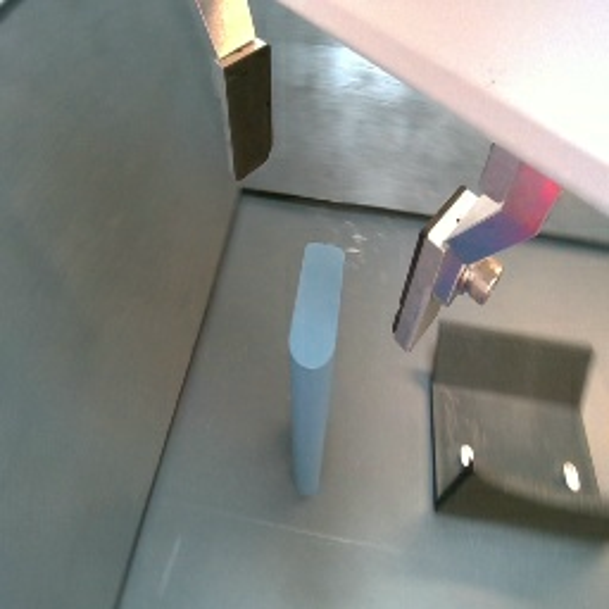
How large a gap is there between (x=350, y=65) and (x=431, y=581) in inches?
14.04

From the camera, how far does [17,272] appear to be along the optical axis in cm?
23.6

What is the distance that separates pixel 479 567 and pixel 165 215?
1.058 ft

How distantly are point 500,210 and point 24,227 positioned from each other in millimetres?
278

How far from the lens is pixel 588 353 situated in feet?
0.95

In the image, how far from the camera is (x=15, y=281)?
234 mm

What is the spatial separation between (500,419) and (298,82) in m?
0.31

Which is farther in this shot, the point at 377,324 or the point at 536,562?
the point at 377,324

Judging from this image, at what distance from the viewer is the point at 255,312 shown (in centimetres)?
35.1

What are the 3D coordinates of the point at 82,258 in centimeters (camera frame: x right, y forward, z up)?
(-15.6, 26.9, 2.7)

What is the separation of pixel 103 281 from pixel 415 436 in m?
0.26

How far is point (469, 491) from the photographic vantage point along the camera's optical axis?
0.762 ft

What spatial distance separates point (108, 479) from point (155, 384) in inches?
2.42

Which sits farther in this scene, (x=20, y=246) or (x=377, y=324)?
(x=377, y=324)

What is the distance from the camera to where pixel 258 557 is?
260 mm

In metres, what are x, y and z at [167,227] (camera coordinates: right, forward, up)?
(-0.115, 0.331, 0.053)

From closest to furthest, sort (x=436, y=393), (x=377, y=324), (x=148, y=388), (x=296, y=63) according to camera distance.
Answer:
(x=148, y=388) < (x=436, y=393) < (x=377, y=324) < (x=296, y=63)

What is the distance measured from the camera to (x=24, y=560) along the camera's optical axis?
0.690 ft

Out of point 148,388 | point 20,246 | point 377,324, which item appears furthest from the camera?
point 377,324

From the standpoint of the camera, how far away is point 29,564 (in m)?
0.21

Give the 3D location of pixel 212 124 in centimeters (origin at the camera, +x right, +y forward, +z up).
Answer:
(-9.1, 40.0, 14.7)

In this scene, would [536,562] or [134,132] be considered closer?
[536,562]

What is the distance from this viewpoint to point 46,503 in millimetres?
223
